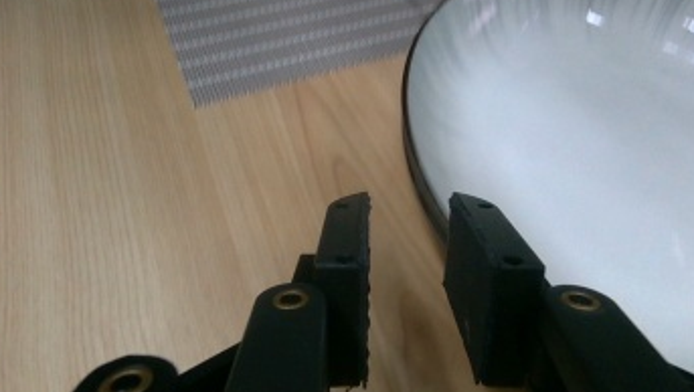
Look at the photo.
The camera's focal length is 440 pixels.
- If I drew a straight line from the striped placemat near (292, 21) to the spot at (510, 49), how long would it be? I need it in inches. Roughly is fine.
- 4 inches or so.
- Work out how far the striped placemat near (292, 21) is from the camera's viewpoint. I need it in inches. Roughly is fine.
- About 8 inches from the camera.
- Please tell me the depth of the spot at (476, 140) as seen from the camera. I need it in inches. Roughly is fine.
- Maybe 6 inches.
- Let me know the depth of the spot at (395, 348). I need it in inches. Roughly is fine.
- Maybe 5 inches.
